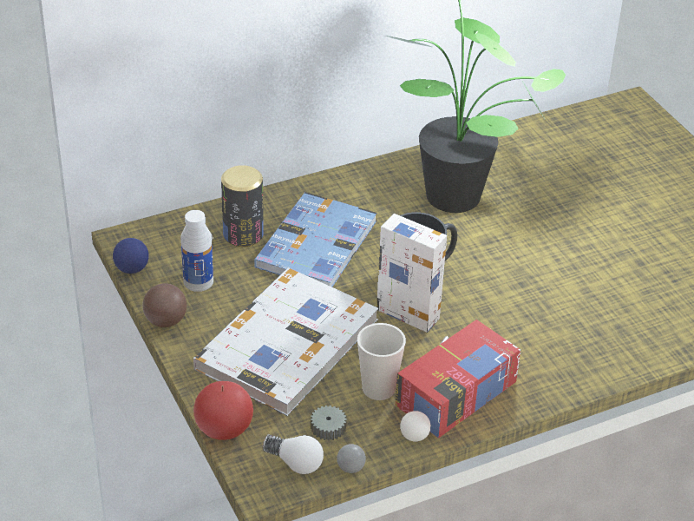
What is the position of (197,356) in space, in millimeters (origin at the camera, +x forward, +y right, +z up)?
(2196, -220, -141)

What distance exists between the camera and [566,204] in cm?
253.0

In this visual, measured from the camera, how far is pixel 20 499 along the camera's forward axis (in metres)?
3.17

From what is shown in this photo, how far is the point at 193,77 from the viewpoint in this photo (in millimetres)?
2481

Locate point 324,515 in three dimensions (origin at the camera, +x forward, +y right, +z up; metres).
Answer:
(3.159, -0.049, -0.540)

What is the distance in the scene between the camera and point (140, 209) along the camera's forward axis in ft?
8.54

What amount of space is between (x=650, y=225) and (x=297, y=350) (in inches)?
26.54

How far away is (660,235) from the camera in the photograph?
2473mm

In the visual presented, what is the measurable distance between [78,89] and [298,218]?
0.41 meters

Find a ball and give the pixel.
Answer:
[415,425]

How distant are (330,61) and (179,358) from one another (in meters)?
0.65

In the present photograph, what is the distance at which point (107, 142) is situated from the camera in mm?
2486

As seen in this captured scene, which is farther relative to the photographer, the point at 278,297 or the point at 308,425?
the point at 278,297

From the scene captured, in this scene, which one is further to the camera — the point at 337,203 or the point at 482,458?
the point at 482,458

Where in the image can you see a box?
(458,377)

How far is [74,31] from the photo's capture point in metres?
2.33

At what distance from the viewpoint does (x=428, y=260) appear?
219.0 centimetres

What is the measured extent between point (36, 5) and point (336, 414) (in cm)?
291.4

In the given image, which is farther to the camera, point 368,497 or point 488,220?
point 368,497
